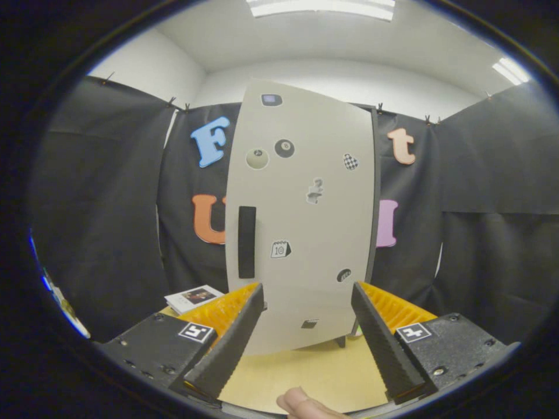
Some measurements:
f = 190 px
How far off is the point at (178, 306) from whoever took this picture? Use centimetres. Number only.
61.8

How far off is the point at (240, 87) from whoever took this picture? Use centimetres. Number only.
120.9

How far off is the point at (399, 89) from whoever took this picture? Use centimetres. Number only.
98.2

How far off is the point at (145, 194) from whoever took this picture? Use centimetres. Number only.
95.6

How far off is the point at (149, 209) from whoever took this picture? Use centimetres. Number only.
99.5

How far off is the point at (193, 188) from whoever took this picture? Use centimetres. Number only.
107.4

